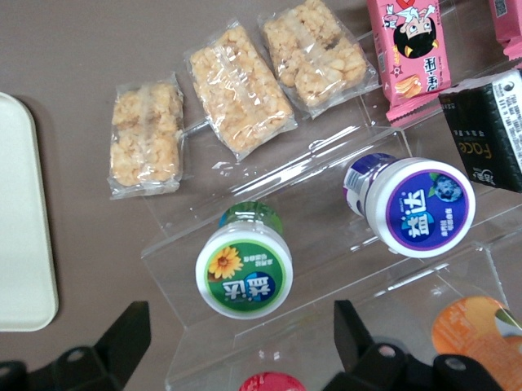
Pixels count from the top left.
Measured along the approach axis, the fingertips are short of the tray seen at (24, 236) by 19.2 centimetres.
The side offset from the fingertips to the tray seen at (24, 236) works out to 26.0 centimetres left.
